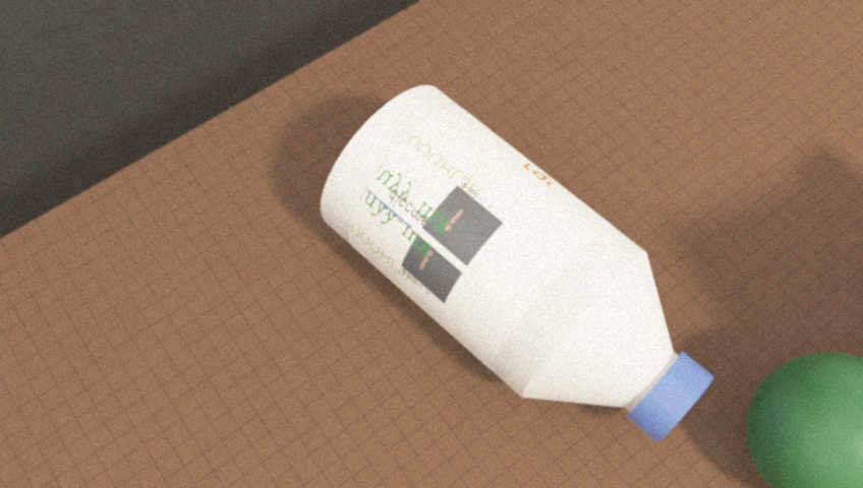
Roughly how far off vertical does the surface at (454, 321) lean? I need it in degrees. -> 11°
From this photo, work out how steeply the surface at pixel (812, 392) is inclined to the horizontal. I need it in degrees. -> 36°
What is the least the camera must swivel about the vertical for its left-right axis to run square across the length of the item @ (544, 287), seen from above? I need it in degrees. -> 48°
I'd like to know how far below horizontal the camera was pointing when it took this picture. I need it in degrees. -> 65°
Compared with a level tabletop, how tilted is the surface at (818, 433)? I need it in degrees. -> 36°
